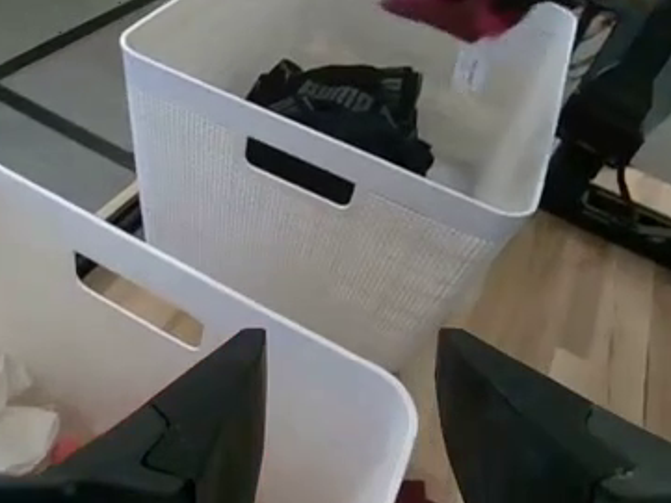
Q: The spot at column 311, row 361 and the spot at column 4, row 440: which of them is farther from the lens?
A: the spot at column 4, row 440
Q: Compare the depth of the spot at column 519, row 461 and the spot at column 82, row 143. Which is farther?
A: the spot at column 82, row 143
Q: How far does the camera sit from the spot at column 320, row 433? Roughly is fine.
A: 12 inches
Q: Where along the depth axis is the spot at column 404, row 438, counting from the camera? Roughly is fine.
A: 10 inches
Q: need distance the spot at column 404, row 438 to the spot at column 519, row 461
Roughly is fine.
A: 7 inches
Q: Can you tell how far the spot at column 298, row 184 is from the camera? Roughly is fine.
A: 16 inches
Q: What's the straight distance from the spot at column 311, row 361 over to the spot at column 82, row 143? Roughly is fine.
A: 71 inches
